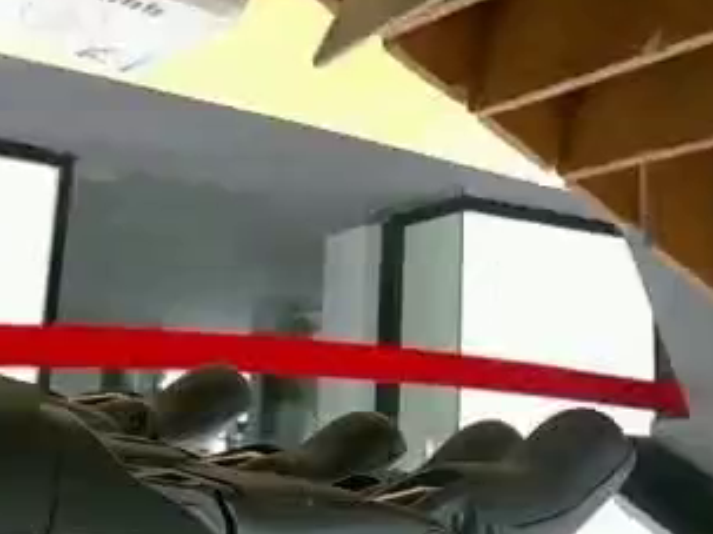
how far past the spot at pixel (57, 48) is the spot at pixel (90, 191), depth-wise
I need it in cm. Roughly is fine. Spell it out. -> Two hundred ninety-seven centimetres.
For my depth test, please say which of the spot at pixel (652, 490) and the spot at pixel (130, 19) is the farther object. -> The spot at pixel (652, 490).
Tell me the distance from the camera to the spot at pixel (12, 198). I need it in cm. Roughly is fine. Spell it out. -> Three hundred seventeen centimetres.
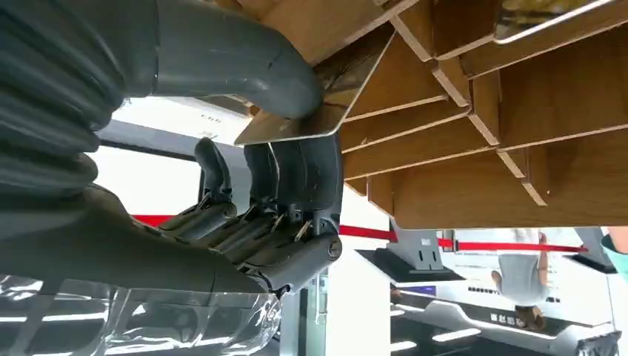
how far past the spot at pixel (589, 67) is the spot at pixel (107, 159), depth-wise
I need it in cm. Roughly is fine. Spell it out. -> Two hundred sixty-four centimetres.
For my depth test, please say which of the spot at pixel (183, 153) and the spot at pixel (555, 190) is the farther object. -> The spot at pixel (183, 153).
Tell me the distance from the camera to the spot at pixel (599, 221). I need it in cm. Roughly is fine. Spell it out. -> Fifteen centimetres.
